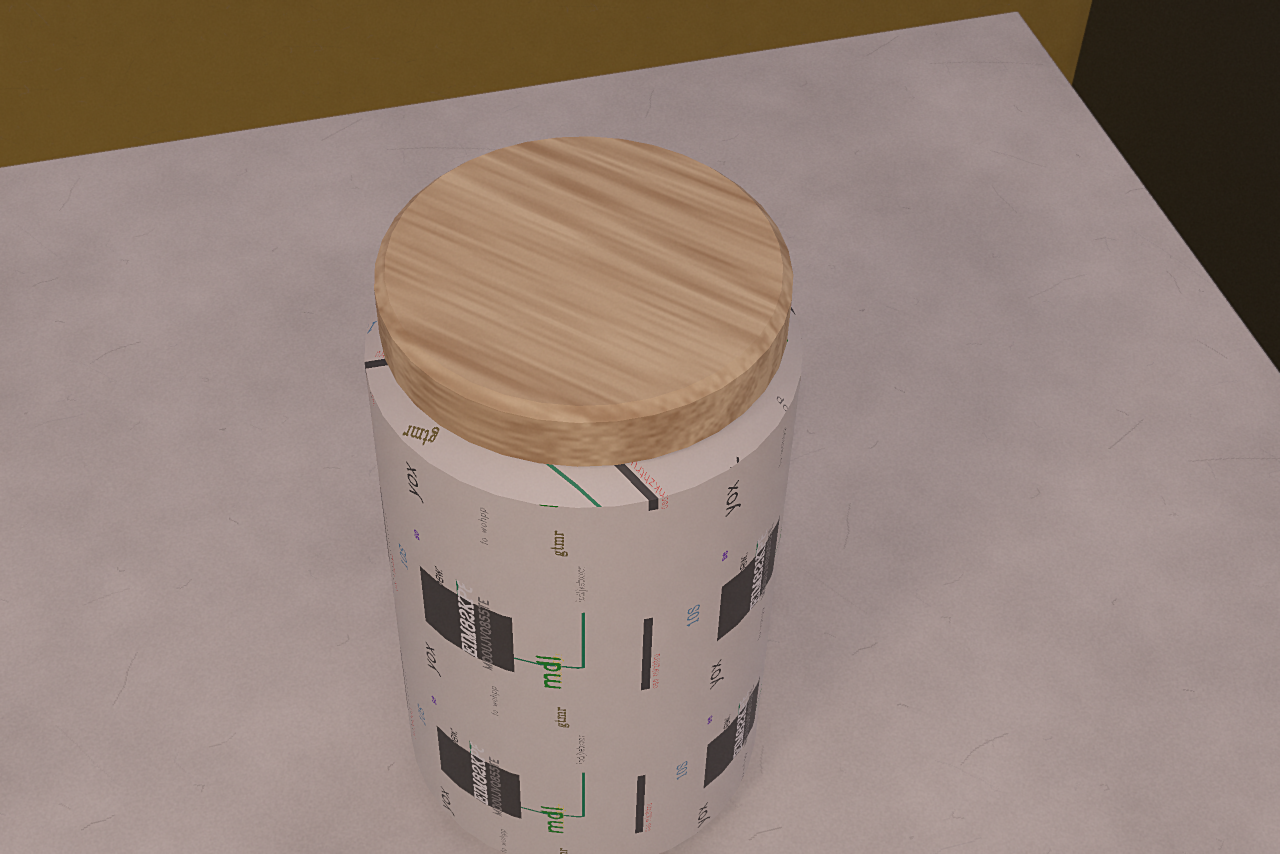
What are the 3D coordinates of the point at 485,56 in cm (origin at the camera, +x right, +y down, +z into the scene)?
(-16.6, -39.8, 195.9)

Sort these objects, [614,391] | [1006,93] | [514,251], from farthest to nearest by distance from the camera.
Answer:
[1006,93]
[514,251]
[614,391]

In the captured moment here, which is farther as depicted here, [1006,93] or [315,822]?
[1006,93]

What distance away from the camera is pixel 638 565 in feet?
1.077

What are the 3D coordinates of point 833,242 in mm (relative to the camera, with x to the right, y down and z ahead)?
(59, -57, 559)

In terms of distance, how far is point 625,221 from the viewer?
0.335m

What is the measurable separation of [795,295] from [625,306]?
0.229 m

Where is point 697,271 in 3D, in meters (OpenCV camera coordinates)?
(0.010, -0.028, 0.326)

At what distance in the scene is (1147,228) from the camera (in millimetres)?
567

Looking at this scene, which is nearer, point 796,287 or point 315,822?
point 315,822

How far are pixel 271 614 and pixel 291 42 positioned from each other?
1.604m

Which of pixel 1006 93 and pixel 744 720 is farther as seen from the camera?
pixel 1006 93

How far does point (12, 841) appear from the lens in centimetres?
41.4

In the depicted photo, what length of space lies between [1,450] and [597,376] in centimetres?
25.0

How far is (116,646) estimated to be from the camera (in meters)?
0.451

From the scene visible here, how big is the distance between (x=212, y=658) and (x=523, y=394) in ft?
0.589

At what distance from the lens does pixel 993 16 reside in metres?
0.642

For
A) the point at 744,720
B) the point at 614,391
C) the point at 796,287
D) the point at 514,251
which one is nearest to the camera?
the point at 614,391

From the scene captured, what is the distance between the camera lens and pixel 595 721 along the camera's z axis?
363 millimetres

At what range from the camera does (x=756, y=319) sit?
0.318 meters

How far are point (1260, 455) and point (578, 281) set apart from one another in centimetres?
25.8

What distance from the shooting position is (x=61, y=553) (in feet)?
1.543

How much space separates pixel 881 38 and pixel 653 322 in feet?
1.134
